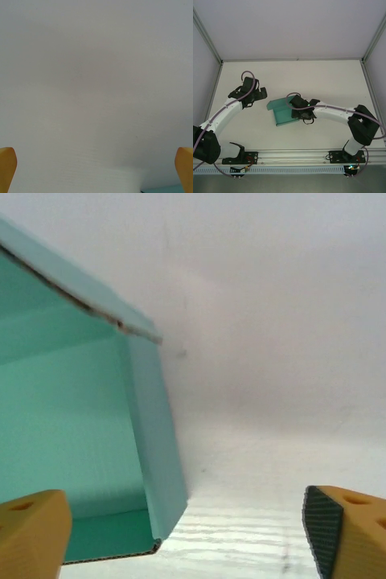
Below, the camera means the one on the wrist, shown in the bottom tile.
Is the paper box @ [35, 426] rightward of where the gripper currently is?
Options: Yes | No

No

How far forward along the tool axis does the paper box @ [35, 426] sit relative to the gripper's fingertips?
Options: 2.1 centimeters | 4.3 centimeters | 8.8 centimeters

8.8 centimeters

